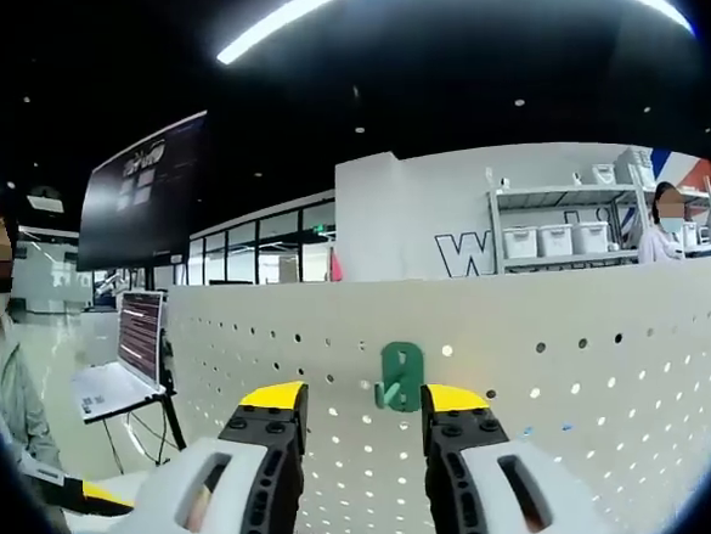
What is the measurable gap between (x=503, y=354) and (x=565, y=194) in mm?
2364

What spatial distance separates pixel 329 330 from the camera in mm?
162

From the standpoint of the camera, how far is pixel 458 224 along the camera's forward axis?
243.4 cm

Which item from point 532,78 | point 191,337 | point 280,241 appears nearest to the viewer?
point 191,337

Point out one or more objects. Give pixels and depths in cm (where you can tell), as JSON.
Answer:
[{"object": "small green plastic hook", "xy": [400, 376], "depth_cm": 13.8}, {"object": "white perforated metal pegboard panel", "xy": [588, 367]}]

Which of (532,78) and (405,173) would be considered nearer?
(532,78)

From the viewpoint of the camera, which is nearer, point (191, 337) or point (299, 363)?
point (299, 363)

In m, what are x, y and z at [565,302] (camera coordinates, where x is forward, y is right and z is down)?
(0.098, 0.106, 0.018)

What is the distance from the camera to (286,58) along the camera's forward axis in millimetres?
1479

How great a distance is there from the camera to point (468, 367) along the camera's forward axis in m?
0.121

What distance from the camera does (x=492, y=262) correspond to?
2.271 metres

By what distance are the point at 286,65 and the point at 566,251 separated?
266.4cm

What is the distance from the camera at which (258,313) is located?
0.196 metres

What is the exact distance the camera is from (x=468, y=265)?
2379 millimetres

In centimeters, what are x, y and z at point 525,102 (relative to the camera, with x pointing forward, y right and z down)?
(162.0, 156.2, -151.6)

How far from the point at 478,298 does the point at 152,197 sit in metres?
0.630

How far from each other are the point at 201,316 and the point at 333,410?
0.184 metres

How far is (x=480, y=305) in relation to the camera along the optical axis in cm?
12.0
